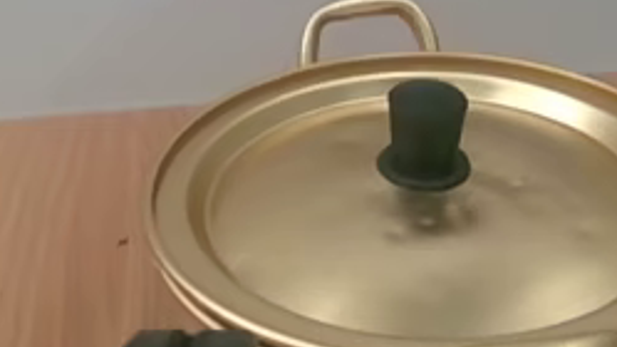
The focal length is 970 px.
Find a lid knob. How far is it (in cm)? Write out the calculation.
Pixel: (424, 157)
Edges: (423, 80), (423, 189)
Size in the image = 189 - 80 = 109 px
Physical size ~ 3.2 cm
Distance = focal length * physical size / size in the image = 970 * 3.2 / 109 = 28.5 cm
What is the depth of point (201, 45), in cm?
49.2
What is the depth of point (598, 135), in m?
0.319
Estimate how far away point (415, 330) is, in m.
0.237
